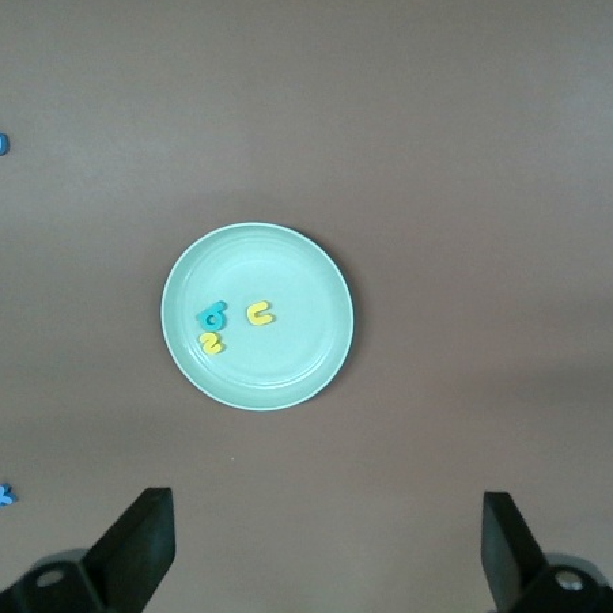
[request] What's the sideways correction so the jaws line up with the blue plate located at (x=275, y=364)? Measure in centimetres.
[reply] 8.6 to the left
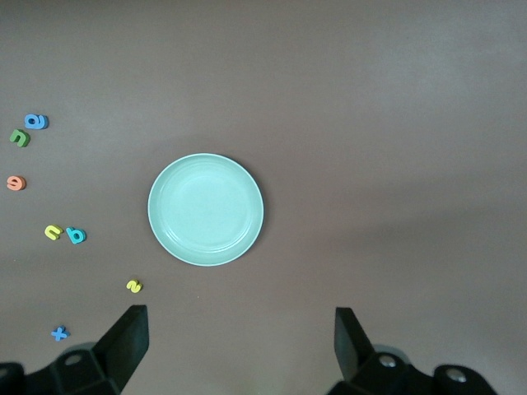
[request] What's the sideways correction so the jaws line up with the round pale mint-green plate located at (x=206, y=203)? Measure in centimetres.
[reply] 9.0 to the left
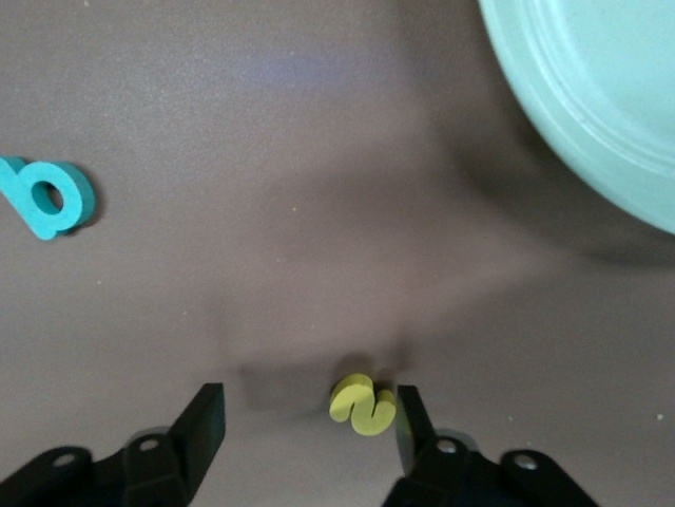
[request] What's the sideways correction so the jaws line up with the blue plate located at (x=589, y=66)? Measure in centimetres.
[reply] 8.5 to the right
